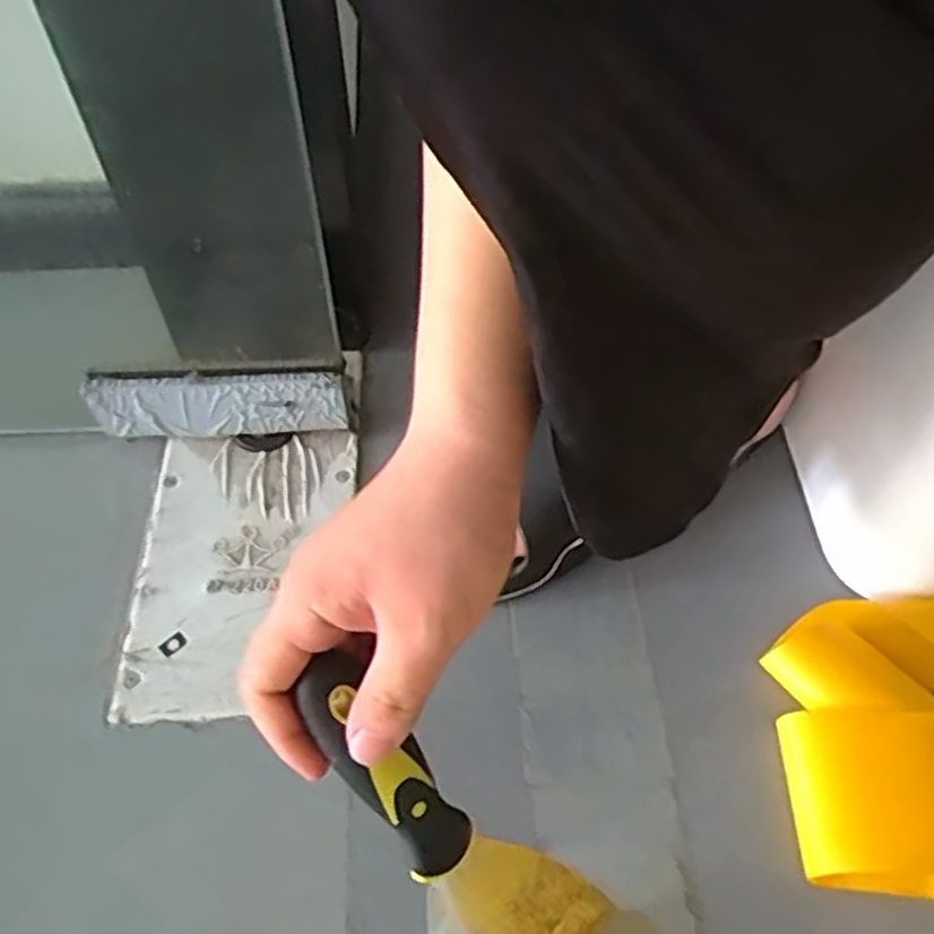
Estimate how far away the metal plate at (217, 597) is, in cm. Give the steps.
Edge pixels: (276, 438), (211, 722)
Real span ≈ 17.6 cm
Apparent span = sqrt((276 - 211)^2 + (722 - 438)^2) = 291 px
Focal length ≈ 790 px
Distance = focal length * real span / apparent span = 790 * 17.6 / 291 = 47.8 cm
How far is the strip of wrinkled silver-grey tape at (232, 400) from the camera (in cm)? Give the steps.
Edge pixels: (88, 407), (348, 402)
Real span ≈ 16.7 cm
Apparent span = sqrt((348 - 88)^2 + (407 - 402)^2) = 260 px
Distance = focal length * real span / apparent span = 790 * 16.7 / 260 = 50.7 cm
